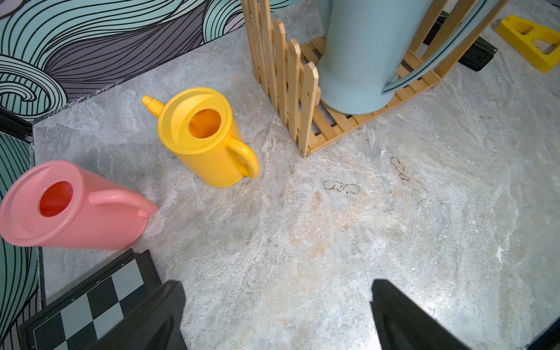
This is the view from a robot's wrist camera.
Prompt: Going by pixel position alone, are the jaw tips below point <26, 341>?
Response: no

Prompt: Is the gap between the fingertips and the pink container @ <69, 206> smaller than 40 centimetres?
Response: yes

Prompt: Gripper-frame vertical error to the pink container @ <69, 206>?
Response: 3.6 centimetres down

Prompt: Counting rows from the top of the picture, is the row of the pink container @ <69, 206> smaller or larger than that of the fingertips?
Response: smaller

